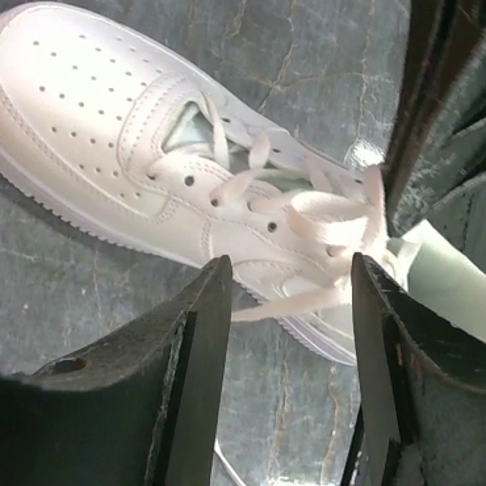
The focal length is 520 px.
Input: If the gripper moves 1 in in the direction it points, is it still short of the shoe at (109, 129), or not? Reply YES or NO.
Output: YES
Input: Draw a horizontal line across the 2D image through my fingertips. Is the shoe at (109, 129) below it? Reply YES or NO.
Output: NO
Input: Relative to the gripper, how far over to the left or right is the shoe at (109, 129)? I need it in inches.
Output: left by 2.8
